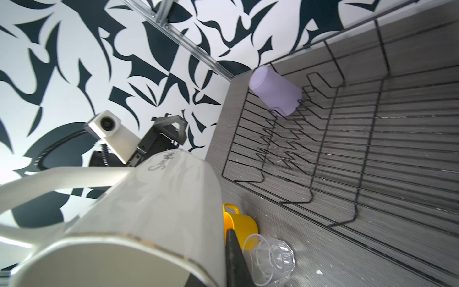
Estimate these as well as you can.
the lilac tumbler at (x=279, y=94) long side: 14 cm.
